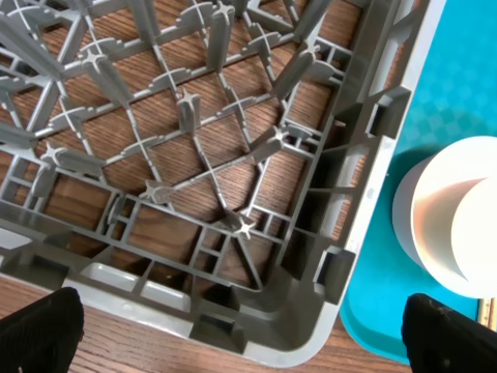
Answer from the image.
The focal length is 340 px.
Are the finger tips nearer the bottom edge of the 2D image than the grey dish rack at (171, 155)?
Yes.
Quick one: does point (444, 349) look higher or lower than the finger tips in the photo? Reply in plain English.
In the photo, point (444, 349) appears lower than the finger tips.
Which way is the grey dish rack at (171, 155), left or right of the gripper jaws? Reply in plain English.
The grey dish rack at (171, 155) is positioned to the gripper's left.
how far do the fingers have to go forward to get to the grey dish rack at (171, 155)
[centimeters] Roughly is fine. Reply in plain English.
The forward offset of the grey dish rack at (171, 155) from the gripper's fingertips along the gripper's axis is 18 cm.
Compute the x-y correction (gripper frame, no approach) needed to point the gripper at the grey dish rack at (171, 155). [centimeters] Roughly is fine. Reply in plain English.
The in-plane displacement from the gripper axis to the grey dish rack at (171, 155) amounts to 6 cm left and 2 cm down.
